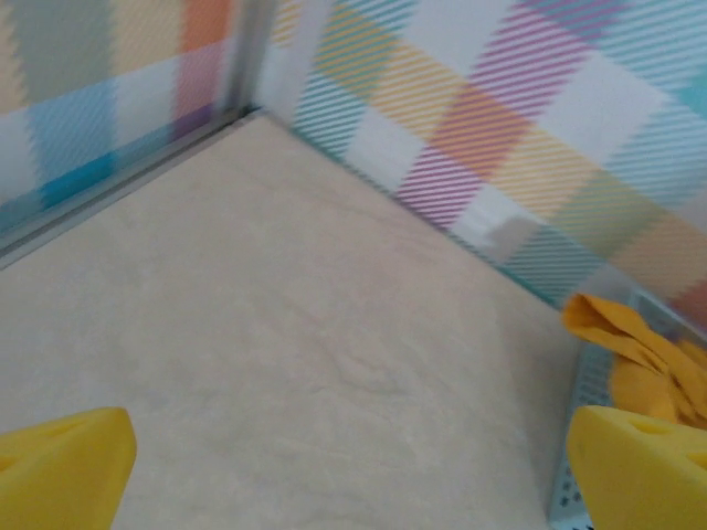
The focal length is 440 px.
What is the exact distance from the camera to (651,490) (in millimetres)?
70

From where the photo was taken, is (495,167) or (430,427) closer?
(430,427)

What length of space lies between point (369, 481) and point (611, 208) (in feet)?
1.297

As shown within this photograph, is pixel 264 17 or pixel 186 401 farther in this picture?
pixel 264 17

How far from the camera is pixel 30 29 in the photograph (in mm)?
306

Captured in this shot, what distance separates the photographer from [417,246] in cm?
53.0

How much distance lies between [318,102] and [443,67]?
0.169 metres

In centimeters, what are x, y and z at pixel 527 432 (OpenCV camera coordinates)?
(17.6, 16.2, 42.0)

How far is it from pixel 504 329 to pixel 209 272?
0.330 metres

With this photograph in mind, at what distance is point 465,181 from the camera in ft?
1.780

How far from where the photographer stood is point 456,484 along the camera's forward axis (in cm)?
36.0

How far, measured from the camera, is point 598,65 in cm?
41.5

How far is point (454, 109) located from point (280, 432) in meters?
0.391

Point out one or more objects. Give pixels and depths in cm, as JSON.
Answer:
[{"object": "shirt", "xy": [641, 353], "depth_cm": 37.9}]

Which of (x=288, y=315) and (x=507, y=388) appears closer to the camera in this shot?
(x=288, y=315)

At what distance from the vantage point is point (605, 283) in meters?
0.540

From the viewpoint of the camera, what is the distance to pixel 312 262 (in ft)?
1.480

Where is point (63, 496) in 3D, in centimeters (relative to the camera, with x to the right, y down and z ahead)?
(-4.8, 3.9, 7.3)
